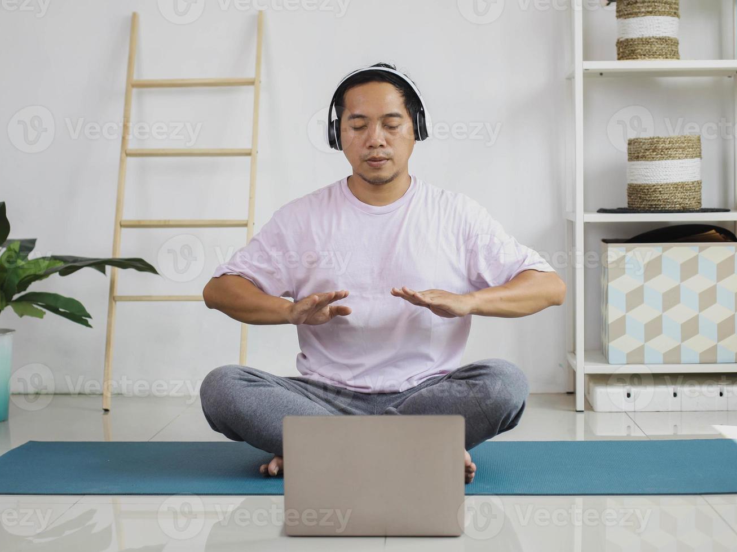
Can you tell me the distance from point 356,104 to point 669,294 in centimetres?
142

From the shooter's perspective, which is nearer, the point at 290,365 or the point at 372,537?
the point at 372,537

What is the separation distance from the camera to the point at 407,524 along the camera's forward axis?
1.70 m

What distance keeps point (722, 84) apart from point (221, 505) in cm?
240

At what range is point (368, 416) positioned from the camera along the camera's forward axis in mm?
1603

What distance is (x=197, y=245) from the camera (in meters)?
3.34

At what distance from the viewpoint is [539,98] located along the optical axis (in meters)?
3.24

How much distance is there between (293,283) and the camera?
7.40 feet

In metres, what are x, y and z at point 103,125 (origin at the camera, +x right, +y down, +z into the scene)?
(-1.02, -0.58, 3.33)

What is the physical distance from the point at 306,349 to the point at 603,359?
1.31 meters

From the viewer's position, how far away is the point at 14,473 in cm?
223

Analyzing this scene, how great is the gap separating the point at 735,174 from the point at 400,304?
5.61ft

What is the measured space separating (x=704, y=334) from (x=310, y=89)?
1.67m

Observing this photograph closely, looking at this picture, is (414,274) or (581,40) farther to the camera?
(581,40)

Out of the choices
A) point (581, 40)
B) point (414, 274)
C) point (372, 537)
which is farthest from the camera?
point (581, 40)

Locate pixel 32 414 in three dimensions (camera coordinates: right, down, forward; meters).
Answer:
(-1.18, 0.49, 3.06)

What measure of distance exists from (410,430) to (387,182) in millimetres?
789

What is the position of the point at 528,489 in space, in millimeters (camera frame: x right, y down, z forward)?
(371, 496, 2013)

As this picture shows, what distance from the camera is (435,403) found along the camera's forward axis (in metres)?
2.01

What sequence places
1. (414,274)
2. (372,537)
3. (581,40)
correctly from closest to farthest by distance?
(372,537) < (414,274) < (581,40)

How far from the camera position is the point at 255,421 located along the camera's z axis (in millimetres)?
2032

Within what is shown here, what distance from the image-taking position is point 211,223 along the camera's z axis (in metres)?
3.18

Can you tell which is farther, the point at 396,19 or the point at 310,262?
the point at 396,19
